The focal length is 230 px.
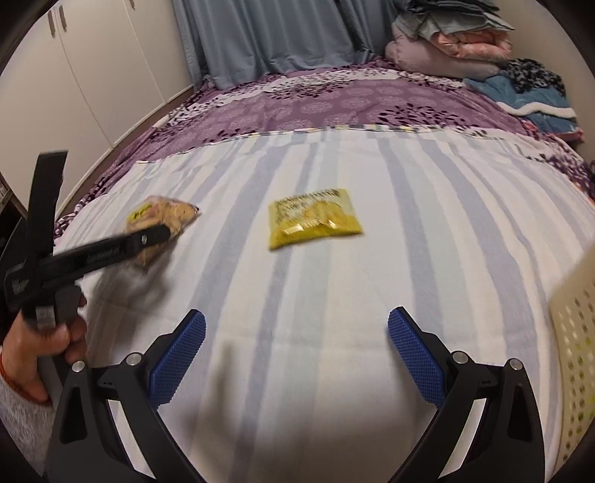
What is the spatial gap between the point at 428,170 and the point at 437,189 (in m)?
0.039

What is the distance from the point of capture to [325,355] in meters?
0.121

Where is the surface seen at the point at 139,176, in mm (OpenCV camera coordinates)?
(-464, -201, 537)

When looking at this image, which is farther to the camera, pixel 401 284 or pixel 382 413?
pixel 401 284

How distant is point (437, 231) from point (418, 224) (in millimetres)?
18

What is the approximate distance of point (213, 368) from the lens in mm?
128

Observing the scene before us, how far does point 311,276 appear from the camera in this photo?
15.8cm

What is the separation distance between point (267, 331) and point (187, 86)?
1464 mm

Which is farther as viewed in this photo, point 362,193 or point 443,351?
point 362,193

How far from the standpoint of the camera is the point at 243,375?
12.2 cm

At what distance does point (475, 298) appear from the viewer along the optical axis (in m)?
0.114

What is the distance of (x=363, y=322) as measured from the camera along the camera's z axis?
12.8 centimetres

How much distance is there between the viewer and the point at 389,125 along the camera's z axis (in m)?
0.454

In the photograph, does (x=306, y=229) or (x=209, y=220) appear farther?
(x=209, y=220)

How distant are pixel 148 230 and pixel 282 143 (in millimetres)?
364

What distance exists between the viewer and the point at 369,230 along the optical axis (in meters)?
0.175

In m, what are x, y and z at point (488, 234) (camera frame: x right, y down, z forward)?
(0.159, -0.008, 0.141)
